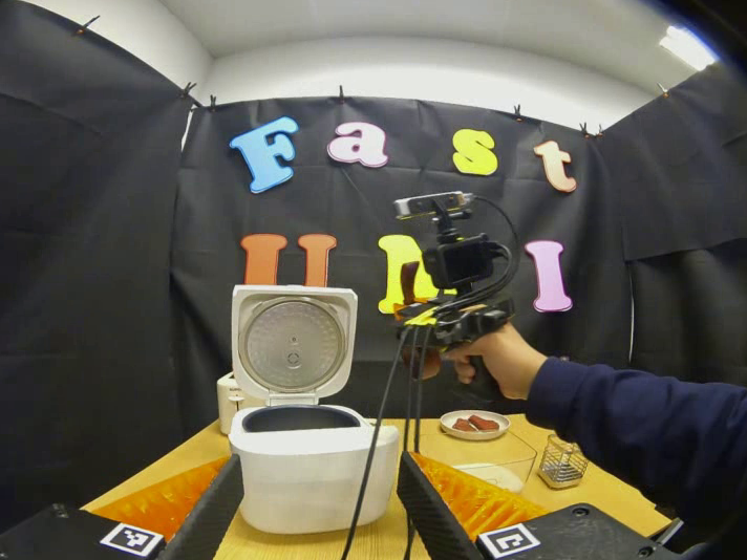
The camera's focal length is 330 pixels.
Query: From this photo, how wide is the lid at column 291, row 320?
Result: approximately 22.0 cm
